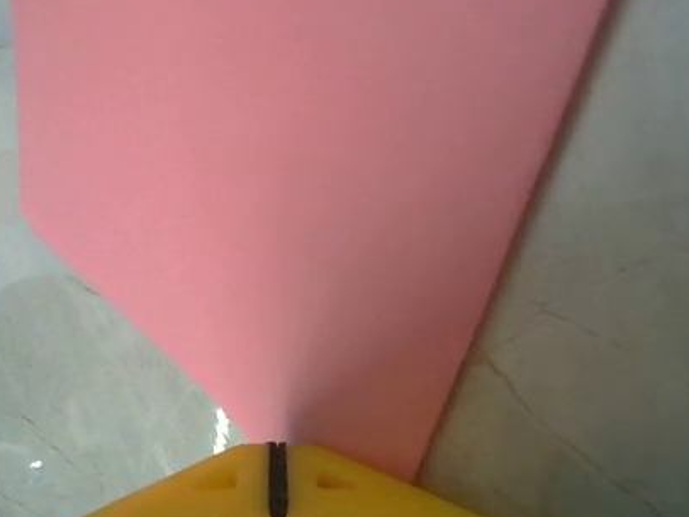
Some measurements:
Point column 17, row 338 closer than 300 millimetres to the lens? Return a boolean. Answer: true
Point column 477, row 263 closer than 200 millimetres to the lens? Return a boolean. Answer: true
Point column 172, row 90 closer than 180 millimetres to the lens? Return a boolean. Answer: true
Point column 336, row 444 closer than 200 millimetres to the lens? Return a boolean. Answer: true
Point column 336, row 265 closer than 40 millimetres to the lens? Return a boolean. Answer: false
Point column 263, row 192 closer than 180 millimetres to the lens? Return a boolean. Answer: true
